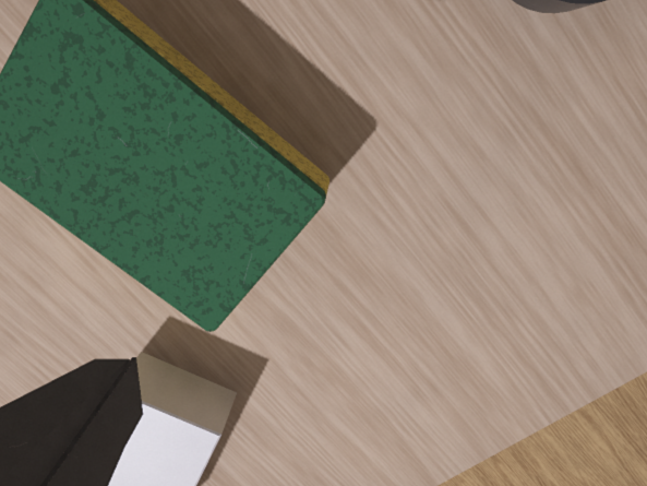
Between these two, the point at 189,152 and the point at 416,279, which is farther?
the point at 416,279

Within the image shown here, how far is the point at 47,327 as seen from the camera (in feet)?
0.683

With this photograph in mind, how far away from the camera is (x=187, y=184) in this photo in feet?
0.498

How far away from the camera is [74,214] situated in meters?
0.158

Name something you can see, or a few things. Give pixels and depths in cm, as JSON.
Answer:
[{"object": "block", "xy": [169, 435], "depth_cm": 18.9}, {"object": "sponge", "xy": [142, 154], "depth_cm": 14.9}]

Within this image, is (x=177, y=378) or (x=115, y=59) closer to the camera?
(x=115, y=59)

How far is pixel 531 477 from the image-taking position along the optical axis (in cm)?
105.4

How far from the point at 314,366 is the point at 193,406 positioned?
5.2 cm

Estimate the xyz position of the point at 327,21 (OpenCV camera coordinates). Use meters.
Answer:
(0.001, -0.075, 0.160)

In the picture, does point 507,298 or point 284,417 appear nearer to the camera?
point 507,298

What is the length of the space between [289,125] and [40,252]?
0.384 feet

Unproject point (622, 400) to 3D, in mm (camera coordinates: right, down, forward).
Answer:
(606, 318, 974)

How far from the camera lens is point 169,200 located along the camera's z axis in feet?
0.505

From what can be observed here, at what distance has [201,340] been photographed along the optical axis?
0.205m

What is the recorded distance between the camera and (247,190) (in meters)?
0.151

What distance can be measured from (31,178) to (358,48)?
11.7 centimetres

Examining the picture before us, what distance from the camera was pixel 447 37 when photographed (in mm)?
160

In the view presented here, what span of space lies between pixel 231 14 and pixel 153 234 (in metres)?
0.079
